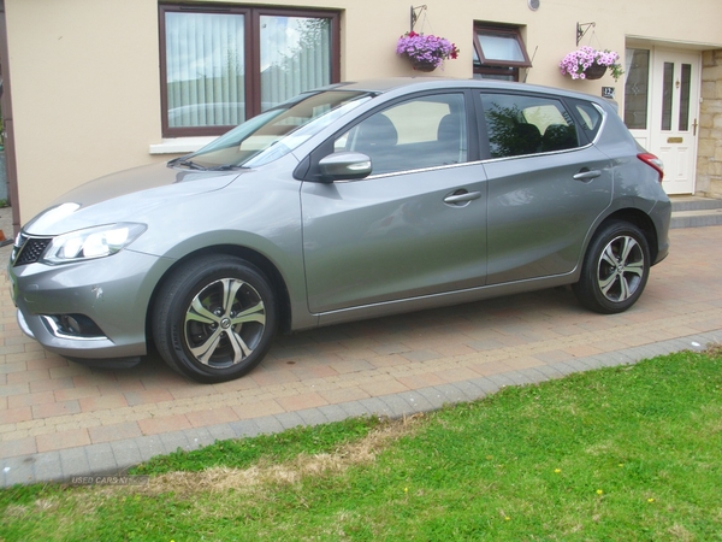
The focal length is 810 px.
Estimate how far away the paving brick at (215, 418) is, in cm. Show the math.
Endpoints: (188, 420), (236, 413)
True size ~ 25.2 cm
Apparent size = sqrt((236 - 188)**2 + (420 - 413)**2) = 49 px
Distance = focal length * true size / apparent size = 810 * 25.2 / 49 = 416.6 cm
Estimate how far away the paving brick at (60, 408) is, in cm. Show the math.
Endpoints: (39, 416), (80, 408)
True size ~ 22.1 cm
Apparent size = sqrt((80 - 39)**2 + (416 - 408)**2) = 42 px
Distance = focal length * true size / apparent size = 810 * 22.1 / 42 = 426.2 cm
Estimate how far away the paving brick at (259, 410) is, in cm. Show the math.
Endpoints: (235, 412), (280, 405)
True size ~ 23.9 cm
Apparent size = sqrt((280 - 235)**2 + (412 - 405)**2) = 46 px
Distance = focal length * true size / apparent size = 810 * 23.9 / 46 = 420.8 cm
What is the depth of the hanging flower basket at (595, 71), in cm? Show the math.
Endpoints: (584, 71), (606, 71)
True size ~ 29.6 cm
Apparent size = 606 - 584 = 22 px
Distance = focal length * true size / apparent size = 810 * 29.6 / 22 = 1089.8 cm
